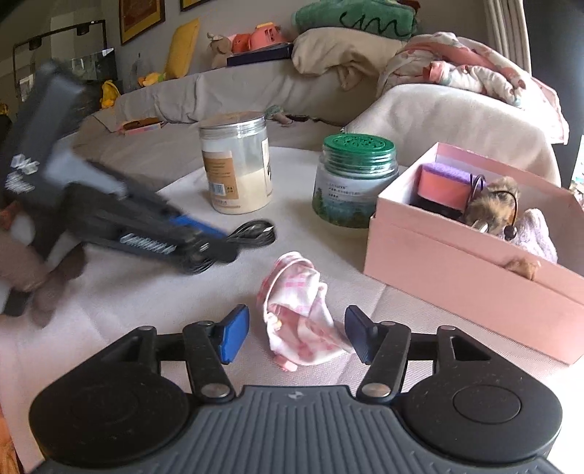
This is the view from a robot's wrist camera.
Checking: how far is the spot at (x=473, y=89) from the loose pink cloth at pixel (x=299, y=314)? Use inches. Tell me briefly.
=> Approximately 21.0 inches.
Between the box at pixel (x=475, y=284) and the spot at (x=220, y=243), how far is it? Use inches. Tell me briefly.
=> I'd say 7.3 inches.
Depth of the loose pink cloth at pixel (x=299, y=314) from the viewer? Use inches. Tell me briefly.
=> 5.2 inches from the camera.
what depth is the box at pixel (x=475, y=284) at
Use inches. Tell me briefly.
=> It's roughly 5.8 inches from the lens.
Work out whether the spot at (x=195, y=259) or the spot at (x=188, y=77) is the more distant one. Tell me briefly.
=> The spot at (x=188, y=77), by depth.
Tell me the distance from the viewpoint to the spot at (x=473, y=89). Use inches. Tell me briefly.
=> It's roughly 14.9 inches from the lens.
Could you estimate how far the spot at (x=220, y=243) is from the camera? Use inches. Tell me briefly.
=> That's 8.1 inches.
Tell me the distance from the viewpoint to the spot at (x=244, y=39). Use inches. Tell me briefly.
=> Estimated at 43.1 inches.
